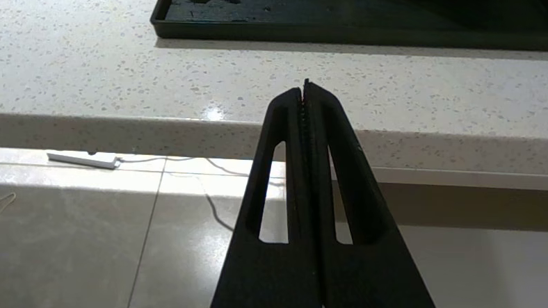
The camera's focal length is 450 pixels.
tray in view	Yes.
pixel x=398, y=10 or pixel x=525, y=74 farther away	Pixel x=398, y=10.
